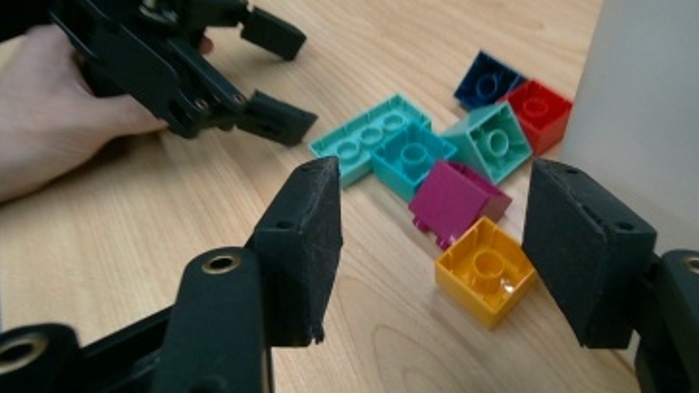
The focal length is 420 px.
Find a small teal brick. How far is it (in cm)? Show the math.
Pixel: (486, 135)
Edges: (463, 163), (517, 122)
Span in pixels = √((517 − 463)² + (163 − 122)²) = 68 px
Real span ≈ 3.6 cm
Depth = focal length × real span ÷ span in pixels = 420 × 3.6 ÷ 68 = 22.2 cm
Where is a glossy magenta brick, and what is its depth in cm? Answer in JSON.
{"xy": [459, 197], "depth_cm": 18.5}
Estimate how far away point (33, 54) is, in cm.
21.5
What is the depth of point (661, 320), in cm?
6.9
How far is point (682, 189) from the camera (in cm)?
9.3
